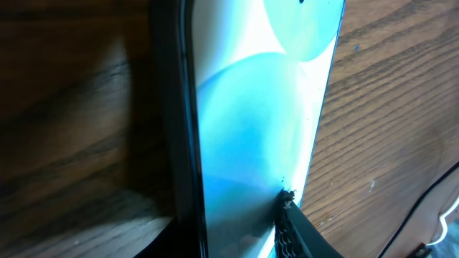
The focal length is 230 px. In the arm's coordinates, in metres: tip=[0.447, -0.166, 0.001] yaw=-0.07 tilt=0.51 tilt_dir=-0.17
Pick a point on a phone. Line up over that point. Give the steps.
Phone: at (244, 50)
Spot straight below the gripper: (227, 211)
Error right in the image ≈ 0.001 m
Error up in the image ≈ 0.065 m
Image right, in the arm's axes = (cos(yaw), sin(yaw)) = (cos(-0.07), sin(-0.07)) = (0.998, -0.070)
Image up, in the arm's axes = (-sin(yaw), cos(yaw)) = (0.070, 0.998)
Move = error right × image right + error up × image up = 0.001 × (0.998, -0.070) + 0.065 × (0.070, 0.998) = (0.006, 0.065) m
Target = tip + move = (0.447, -0.166) + (0.006, 0.065) = (0.453, -0.101) m
Length of the move = √(0.006² + 0.065²) = 0.065 m
Lined up to begin with (within 0.02 m)? 0.065 ≥ 0.02, so no
